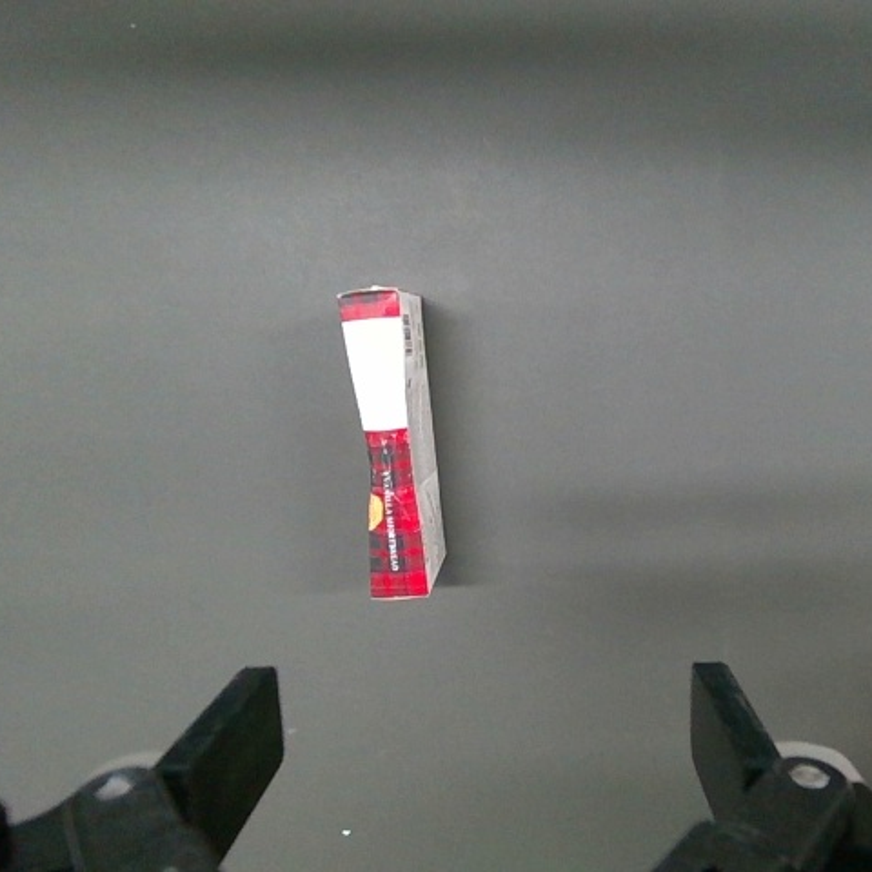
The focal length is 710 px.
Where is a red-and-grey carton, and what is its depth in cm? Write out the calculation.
Position in the image: (393, 442)
Opposite edges: (378, 288), (413, 599)
Apparent size = sqrt((413 - 378)**2 + (599 - 288)**2) = 313 px
Physical size ~ 21.5 cm
Depth = focal length * physical size / apparent size = 710 * 21.5 / 313 = 48.8 cm
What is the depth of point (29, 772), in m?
0.596
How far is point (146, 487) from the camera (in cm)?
54.2
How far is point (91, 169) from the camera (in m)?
0.496
